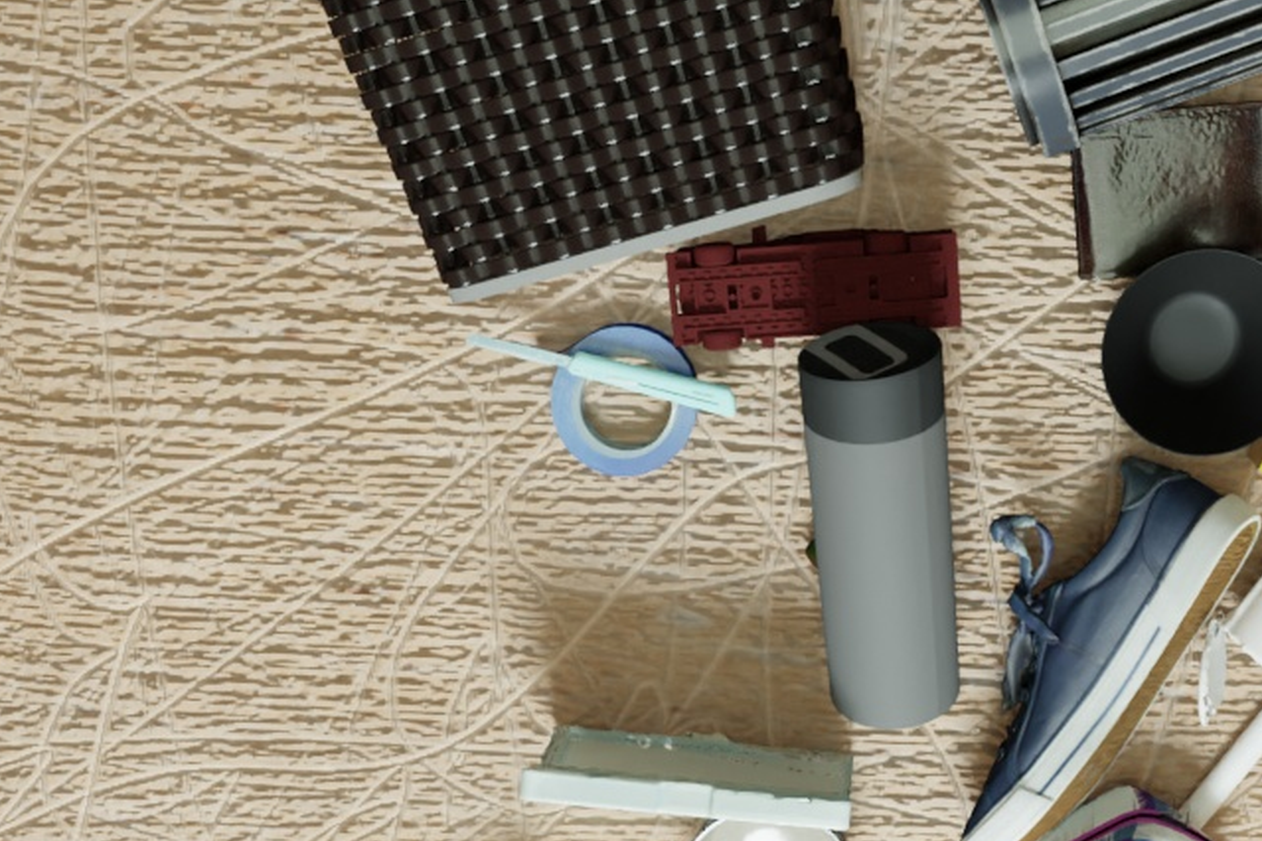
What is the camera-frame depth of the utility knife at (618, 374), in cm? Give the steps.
Edges: (470, 335), (736, 405)
Physical size across the view ≈ 16.6 cm
Size in the image = √((736 − 470)² + (405 − 335)²) = 275 px
Focal length ≈ 1810 px
Distance = focal length × physical size / size in the image = 1810 × 16.6 / 275 = 109.3 cm
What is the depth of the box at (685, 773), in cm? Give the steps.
Edges: (521, 773), (850, 804)
Physical size across the view ≈ 20.5 cm
Size in the image = √((850 − 521)² + (804 − 773)²) = 330 px
Distance = focal length × physical size / size in the image = 1810 × 20.5 / 330 = 112.4 cm
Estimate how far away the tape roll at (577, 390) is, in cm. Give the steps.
Edges: (624, 323), (624, 477)
Physical size across the view ≈ 9.5 cm
Size in the image = 477 − 323 = 154 px
Distance = focal length × physical size / size in the image = 1810 × 9.5 / 154 = 111.7 cm
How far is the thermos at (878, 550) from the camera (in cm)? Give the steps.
Edges: (868, 321), (893, 730)
Physical size across the view ≈ 24.3 cm
Size in the image = √((893 − 868)² + (730 − 321)²) = 410 px
Distance = focal length × physical size / size in the image = 1810 × 24.3 / 410 = 107.3 cm
